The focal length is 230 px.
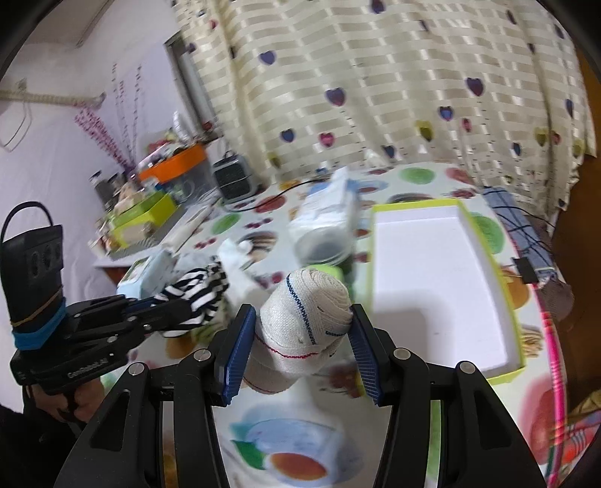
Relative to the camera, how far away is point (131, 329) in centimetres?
11.5

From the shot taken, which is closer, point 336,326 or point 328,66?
point 336,326

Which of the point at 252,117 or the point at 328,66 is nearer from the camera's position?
the point at 328,66

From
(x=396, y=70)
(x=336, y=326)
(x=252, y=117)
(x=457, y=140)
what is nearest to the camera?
(x=336, y=326)

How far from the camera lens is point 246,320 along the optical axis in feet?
0.33

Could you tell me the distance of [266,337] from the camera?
104 mm

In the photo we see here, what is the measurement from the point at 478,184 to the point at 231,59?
898mm

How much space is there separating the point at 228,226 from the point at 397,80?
0.63 metres

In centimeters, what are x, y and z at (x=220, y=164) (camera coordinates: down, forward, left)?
(-25.0, 60.5, 22.4)

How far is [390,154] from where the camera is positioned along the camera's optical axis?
0.64m

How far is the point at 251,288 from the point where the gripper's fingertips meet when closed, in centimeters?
19.0

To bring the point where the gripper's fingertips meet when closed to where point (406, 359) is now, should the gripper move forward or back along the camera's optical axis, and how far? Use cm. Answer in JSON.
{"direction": "back", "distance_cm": 5.8}

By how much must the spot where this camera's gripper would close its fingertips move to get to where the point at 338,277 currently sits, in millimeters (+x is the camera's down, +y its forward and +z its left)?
(-12, 92, -37)

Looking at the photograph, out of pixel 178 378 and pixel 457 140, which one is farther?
pixel 457 140

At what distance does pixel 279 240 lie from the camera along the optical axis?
1.394 feet

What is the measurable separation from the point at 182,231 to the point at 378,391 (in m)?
0.60

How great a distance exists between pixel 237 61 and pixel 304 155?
0.40 metres

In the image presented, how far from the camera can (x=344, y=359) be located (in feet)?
0.70

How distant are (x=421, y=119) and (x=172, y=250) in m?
0.79

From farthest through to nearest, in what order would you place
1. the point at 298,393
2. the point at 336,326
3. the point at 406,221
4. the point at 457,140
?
1. the point at 457,140
2. the point at 406,221
3. the point at 298,393
4. the point at 336,326

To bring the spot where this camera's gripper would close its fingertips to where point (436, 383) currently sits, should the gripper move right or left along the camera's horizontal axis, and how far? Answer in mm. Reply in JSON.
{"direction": "right", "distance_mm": 47}

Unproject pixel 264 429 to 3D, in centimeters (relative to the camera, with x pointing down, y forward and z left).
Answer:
(16.9, 17.1, 3.3)

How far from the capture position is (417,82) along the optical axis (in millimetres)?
458

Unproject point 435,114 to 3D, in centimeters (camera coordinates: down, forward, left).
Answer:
(-39.6, 49.2, -39.3)

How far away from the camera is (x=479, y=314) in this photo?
18.5cm

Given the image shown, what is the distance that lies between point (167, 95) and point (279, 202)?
2.482ft

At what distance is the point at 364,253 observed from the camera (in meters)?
0.33
